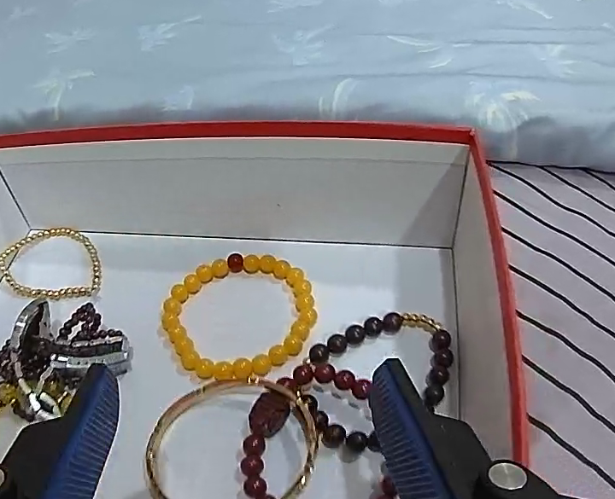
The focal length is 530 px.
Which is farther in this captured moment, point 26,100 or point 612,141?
point 26,100

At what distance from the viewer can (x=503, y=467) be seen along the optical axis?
0.258 ft

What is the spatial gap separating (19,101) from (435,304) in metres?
0.282

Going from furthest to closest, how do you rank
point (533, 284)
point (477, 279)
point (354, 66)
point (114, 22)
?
point (114, 22) > point (354, 66) > point (533, 284) > point (477, 279)

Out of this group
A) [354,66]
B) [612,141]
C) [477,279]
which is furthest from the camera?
[354,66]

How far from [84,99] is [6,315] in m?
0.141

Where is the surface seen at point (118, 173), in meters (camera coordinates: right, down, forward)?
(-0.086, -0.035, 0.229)

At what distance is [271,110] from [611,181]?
7.60 inches

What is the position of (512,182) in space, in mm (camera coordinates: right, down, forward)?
(108, -35, 264)

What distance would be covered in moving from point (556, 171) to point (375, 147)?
129 mm

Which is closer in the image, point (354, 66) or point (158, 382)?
point (158, 382)

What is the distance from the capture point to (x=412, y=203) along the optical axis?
222 millimetres

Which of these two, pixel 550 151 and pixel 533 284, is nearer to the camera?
pixel 533 284

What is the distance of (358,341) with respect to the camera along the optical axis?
0.672 ft

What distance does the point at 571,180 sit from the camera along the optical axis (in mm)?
262

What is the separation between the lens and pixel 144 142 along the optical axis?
21.6cm

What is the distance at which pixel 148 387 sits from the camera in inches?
7.78

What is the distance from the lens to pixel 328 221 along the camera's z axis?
235mm

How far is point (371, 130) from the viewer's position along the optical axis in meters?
0.200

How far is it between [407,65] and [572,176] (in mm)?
112

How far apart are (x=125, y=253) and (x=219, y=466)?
0.394 ft

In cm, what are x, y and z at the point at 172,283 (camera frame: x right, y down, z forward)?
(-6.1, 1.6, 23.5)

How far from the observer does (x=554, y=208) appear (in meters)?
0.249
